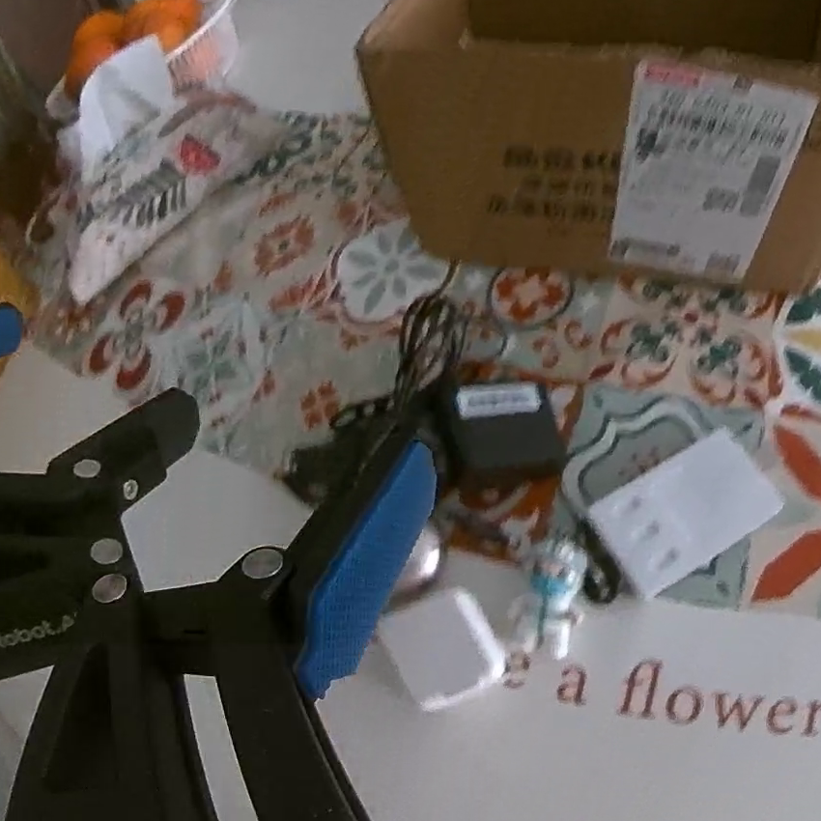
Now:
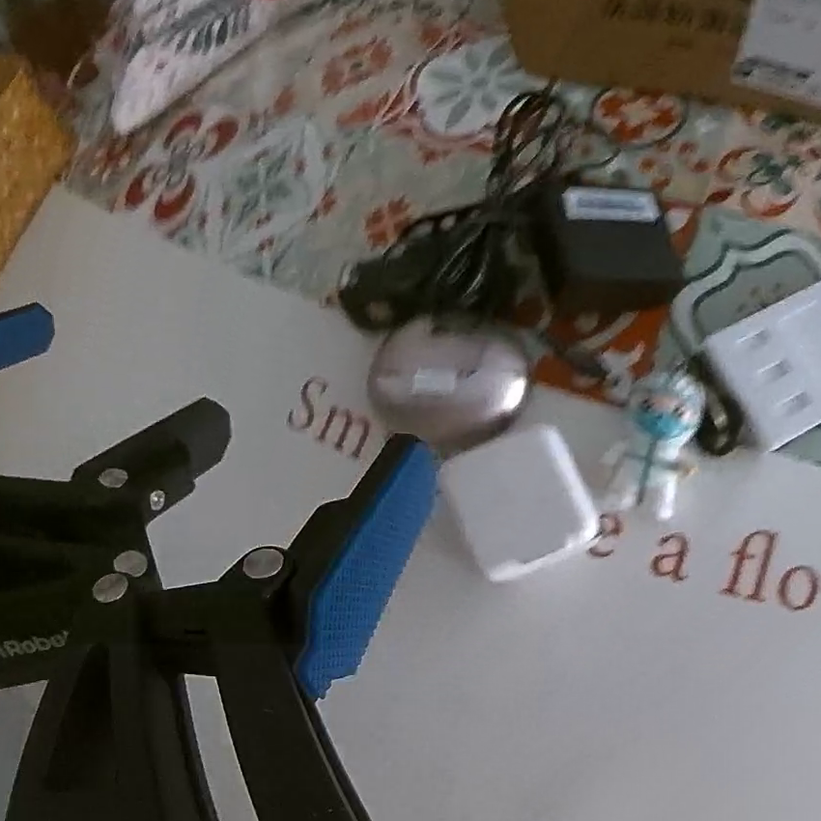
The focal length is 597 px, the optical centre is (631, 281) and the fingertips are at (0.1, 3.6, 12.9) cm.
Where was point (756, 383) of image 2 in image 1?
[631, 544]
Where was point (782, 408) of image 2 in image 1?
[655, 562]
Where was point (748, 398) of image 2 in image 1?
[624, 557]
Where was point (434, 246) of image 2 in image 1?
[357, 436]
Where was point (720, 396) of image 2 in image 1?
[598, 558]
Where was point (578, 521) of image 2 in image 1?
[488, 663]
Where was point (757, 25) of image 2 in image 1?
[624, 213]
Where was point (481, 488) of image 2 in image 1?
[410, 638]
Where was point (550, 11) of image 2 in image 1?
[440, 209]
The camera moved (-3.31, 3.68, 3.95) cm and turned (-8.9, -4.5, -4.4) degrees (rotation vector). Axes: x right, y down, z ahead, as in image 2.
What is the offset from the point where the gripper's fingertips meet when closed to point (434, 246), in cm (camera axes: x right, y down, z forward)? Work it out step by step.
In image 1: (357, 436)
Lens distortion: too large to triangulate
Depth by eye ≈ 23.2 cm
Right of the camera ≈ -8.0 cm
Down from the camera ≈ -1.4 cm
Offset = (right, down, depth) - fingertips = (-8.0, -1.4, 23.2) - (0.1, 3.6, 12.9) = (-8.1, -5.0, 10.3) cm
Between the fingers? no
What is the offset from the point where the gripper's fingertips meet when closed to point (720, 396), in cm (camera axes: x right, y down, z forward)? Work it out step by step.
In image 1: (598, 558)
Lens distortion: large, but it has little effect on this depth
Without the rotation = (598, 558) rotated by (8.9, 4.5, 4.4) degrees = (629, 450)
Shift in x = 629 - 720 = -91 px
Pixels from centre = 629 - 631 = -2 px
Depth = (focal length × move right - pixels from centre × move ahead) / shift = (597 × (-3.31) - (-2) × 3.95) / (-91) = (-1976.07 - (-7.9)) / (-91) = -1968.17 / (-91) = 21.6 cm
Right of the camera = (x - centre x) × depth / focal length = (720 - 631) × 21.6 / 597 = 3.2 cm
Down from the camera = (y - centre y) × depth / focal length = (396 - 281) × 21.6 / 597 = 4.2 cm
Offset = (right, down, depth) - fingertips = (3.2, 4.2, 21.6) - (0.1, 3.6, 12.9) = (3.1, 0.6, 8.7) cm
Between the fingers? no
